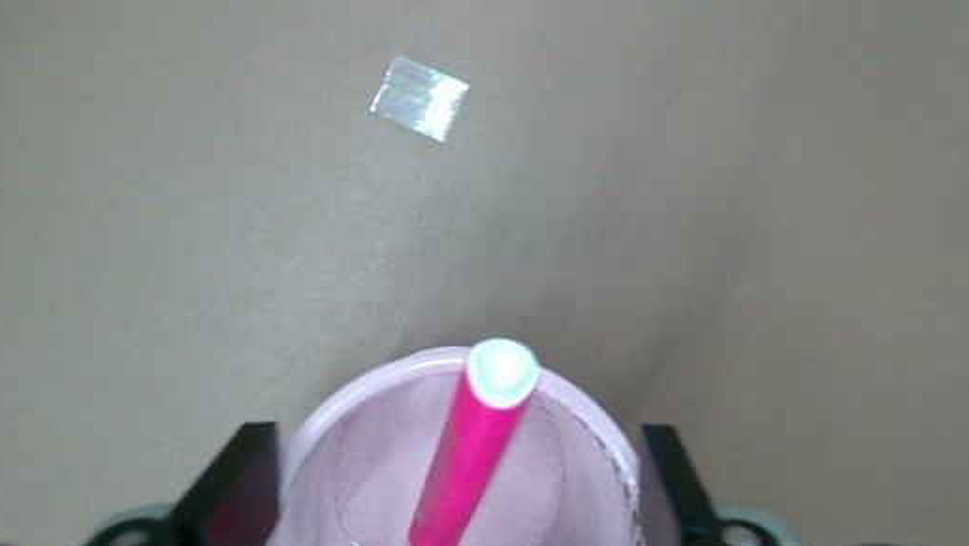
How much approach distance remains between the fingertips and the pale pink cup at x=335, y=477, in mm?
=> roughly 42 millimetres
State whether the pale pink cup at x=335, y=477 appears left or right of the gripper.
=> left
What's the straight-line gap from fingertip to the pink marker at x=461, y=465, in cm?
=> roughly 1.7 centimetres
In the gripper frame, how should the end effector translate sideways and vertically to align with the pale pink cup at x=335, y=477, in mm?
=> 39 millimetres left and 29 millimetres down
